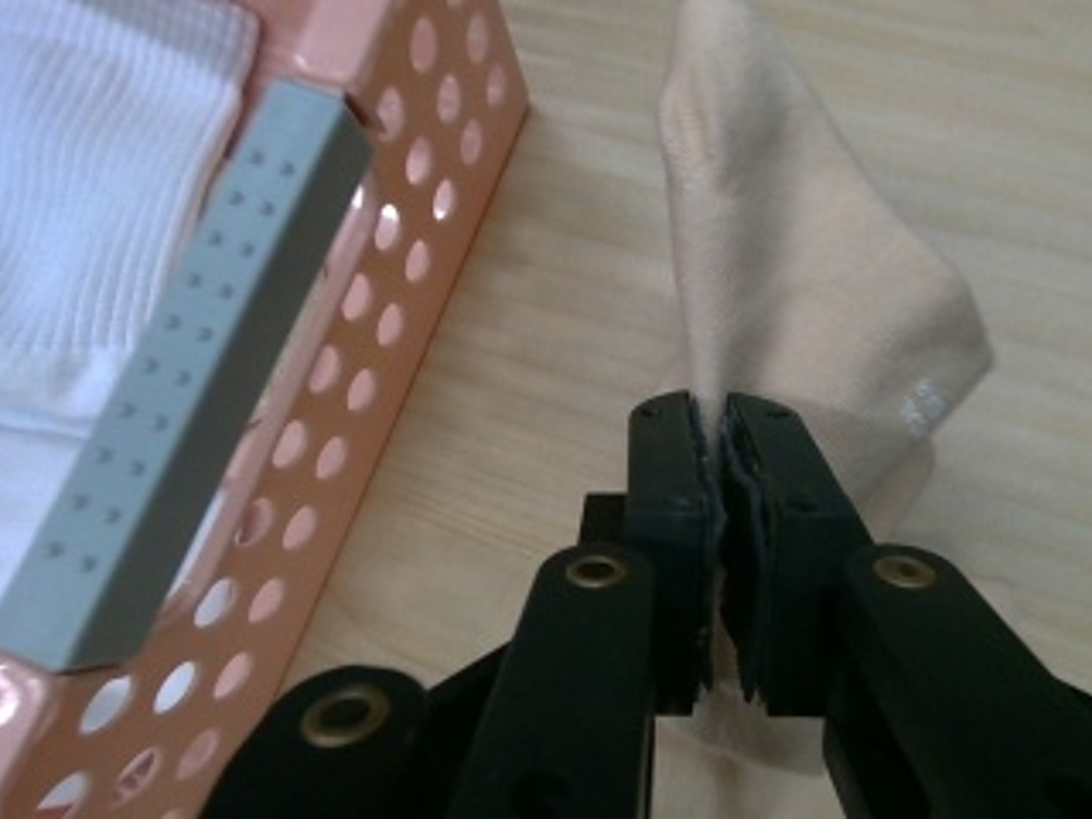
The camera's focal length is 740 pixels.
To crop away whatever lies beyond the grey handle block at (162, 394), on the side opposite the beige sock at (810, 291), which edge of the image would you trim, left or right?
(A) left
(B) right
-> A
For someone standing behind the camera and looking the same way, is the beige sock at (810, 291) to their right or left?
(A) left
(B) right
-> B
